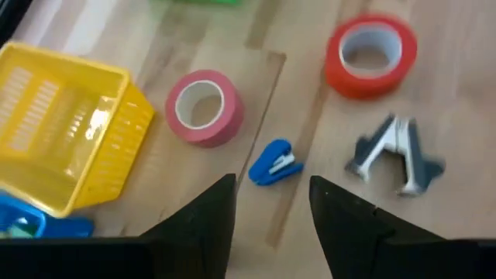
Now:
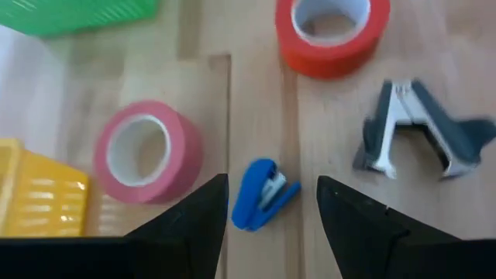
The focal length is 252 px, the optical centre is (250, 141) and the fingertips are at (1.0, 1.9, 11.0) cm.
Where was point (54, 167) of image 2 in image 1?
[140, 98]
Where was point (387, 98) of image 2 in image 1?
[385, 128]
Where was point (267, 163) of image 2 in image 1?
[285, 144]
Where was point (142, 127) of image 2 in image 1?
[207, 89]
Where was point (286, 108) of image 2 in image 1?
[313, 110]
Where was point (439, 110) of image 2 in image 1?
[418, 149]
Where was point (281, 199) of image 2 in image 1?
[287, 171]
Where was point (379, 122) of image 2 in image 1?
[370, 143]
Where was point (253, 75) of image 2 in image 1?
[298, 77]
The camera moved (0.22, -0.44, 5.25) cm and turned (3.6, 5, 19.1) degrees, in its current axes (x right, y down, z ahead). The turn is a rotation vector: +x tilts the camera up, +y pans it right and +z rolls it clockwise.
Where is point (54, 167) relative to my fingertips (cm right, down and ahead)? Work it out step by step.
Match in image 1: (140, 98)
Lens distortion: small
Without the rotation = (140, 98) rotated by (-3.6, -5, -19.1) degrees = (108, 156)
Disparity in x = 108 - 54 = 54 px
Pixels from centre = 108 - 250 = -142 px
Depth = (focal length * move right - pixels from centre * move ahead) / disparity = (252 * 0.22 - (-142) * 5.25) / 54 = (55.44 - (-745.5)) / 54 = 800.94 / 54 = 14.8 cm
Right of the camera: about -11.7 cm
Down from the camera: about 1.6 cm
Offset = (right, down, depth) - fingertips = (-11.7, 1.6, 14.8) - (1.0, 1.9, 11.0) = (-12.7, -0.3, 3.8) cm
Between the fingers? no
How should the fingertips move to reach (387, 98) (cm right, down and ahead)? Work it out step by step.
Match in image 1: (385, 128)
Lens distortion: small
Without the rotation = (385, 128) rotated by (-3.6, -5, -19.1) degrees = (349, 106)
Disparity in x = 349 - 387 = -38 px
Pixels from centre = 349 - 250 = 99 px
Depth = (focal length * move right - pixels from centre * move ahead) / disparity = (252 * 0.22 - 99 * 5.25) / (-38) = (55.44 - 519.75) / (-38) = -464.31 / (-38) = 12.2 cm
Right of the camera = (x - centre x) * depth / focal length = (387 - 250) * 12.2 / 252 = 6.6 cm
Down from the camera = (y - centre y) * depth / focal length = (98 - 141) * 12.2 / 252 = -2.1 cm
Offset = (right, down, depth) - fingertips = (6.6, -2.1, 12.2) - (1.0, 1.9, 11.0) = (5.6, -4.0, 1.2) cm
Between the fingers? no
